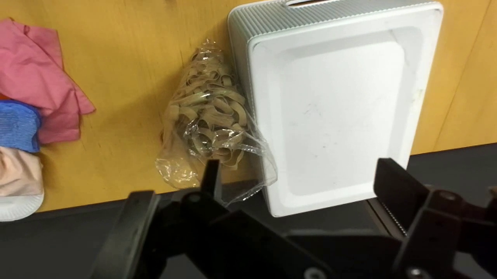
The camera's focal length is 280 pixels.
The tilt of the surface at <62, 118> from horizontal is 26 degrees.
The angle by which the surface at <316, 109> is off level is 2 degrees.
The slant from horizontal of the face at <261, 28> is 86 degrees.
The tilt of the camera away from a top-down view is 35 degrees.
